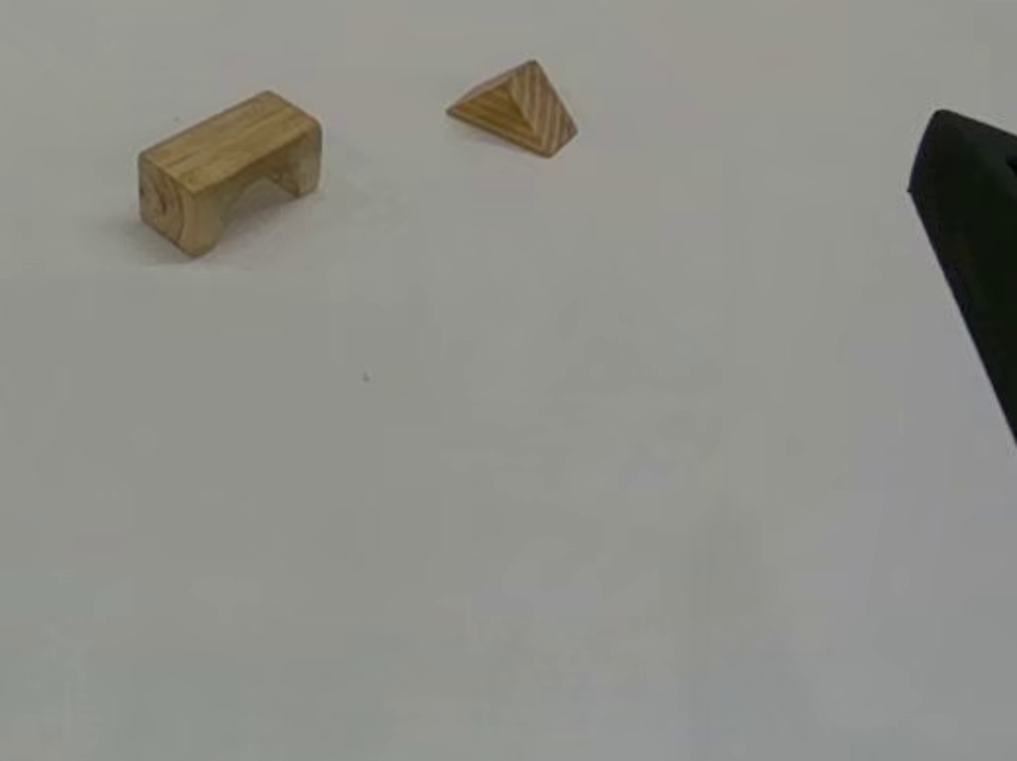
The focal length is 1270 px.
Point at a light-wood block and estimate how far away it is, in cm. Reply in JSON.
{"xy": [254, 146], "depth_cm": 43.0}
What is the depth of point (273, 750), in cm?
29.7
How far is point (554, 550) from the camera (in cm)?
34.7
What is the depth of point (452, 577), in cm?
33.8
